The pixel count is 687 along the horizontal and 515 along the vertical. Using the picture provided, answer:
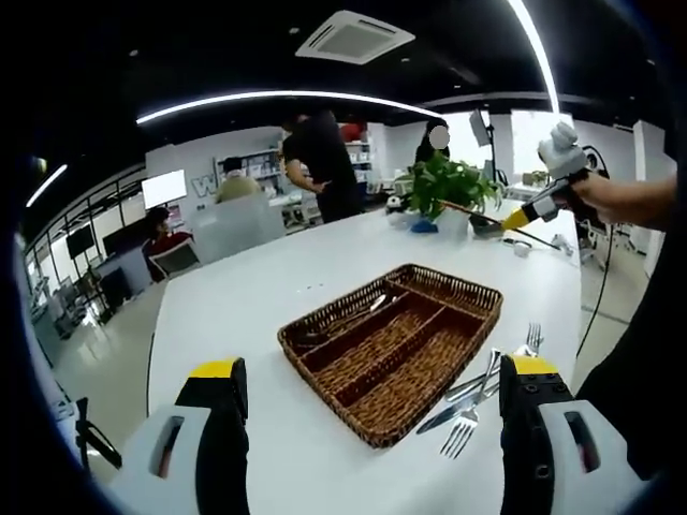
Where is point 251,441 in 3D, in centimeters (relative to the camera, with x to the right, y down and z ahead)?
(-14.5, 22.9, 19.8)

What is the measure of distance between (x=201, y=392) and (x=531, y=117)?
19.322 ft

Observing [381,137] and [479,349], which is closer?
[479,349]

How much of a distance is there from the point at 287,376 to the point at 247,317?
0.751 ft

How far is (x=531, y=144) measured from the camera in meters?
3.434

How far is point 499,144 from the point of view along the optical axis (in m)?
4.055

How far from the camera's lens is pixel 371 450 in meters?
0.199

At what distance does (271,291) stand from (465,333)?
1.632 feet

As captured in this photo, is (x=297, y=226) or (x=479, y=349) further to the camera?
(x=297, y=226)

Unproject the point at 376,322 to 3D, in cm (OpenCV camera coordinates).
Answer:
(2.2, 10.4, 39.9)

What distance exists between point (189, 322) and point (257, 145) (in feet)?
17.188

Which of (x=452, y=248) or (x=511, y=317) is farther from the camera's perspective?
(x=452, y=248)

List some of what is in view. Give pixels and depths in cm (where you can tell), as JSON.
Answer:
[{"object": "spoon", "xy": [378, 303]}, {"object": "brown wicker tray", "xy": [429, 359], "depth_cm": 32.5}, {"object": "white table", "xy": [247, 312], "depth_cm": 49.6}]

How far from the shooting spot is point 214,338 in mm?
403

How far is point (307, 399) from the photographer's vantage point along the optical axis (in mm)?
278

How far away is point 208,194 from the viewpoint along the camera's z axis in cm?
397.8

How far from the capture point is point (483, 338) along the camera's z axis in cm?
32.8

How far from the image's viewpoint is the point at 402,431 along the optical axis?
210 mm
